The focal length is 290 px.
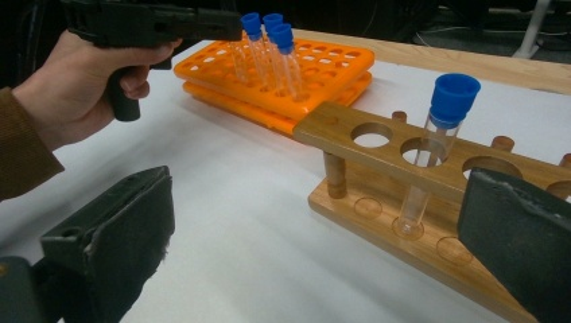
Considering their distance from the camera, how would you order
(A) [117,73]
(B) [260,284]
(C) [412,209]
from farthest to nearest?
(A) [117,73], (B) [260,284], (C) [412,209]

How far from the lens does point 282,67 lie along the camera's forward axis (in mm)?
259

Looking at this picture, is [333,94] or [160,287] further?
[333,94]

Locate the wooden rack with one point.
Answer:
[377, 141]

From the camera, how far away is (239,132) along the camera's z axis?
0.341 meters

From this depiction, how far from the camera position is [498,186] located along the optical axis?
0.072 m

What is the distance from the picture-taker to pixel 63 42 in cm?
23.7

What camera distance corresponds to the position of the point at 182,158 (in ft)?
1.077

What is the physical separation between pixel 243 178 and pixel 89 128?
0.477 feet

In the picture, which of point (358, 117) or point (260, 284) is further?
point (260, 284)

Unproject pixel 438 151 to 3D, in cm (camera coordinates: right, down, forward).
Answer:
(7.1, -0.4, 13.5)

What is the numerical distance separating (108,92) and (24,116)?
2.64 inches

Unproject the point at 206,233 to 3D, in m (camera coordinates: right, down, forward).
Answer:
(-0.066, 0.061, 0.247)

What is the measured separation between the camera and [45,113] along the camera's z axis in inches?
9.07

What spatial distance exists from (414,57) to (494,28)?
1675 millimetres

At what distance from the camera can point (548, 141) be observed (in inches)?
9.45

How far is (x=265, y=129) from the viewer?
334mm

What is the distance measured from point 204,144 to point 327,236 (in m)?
0.187
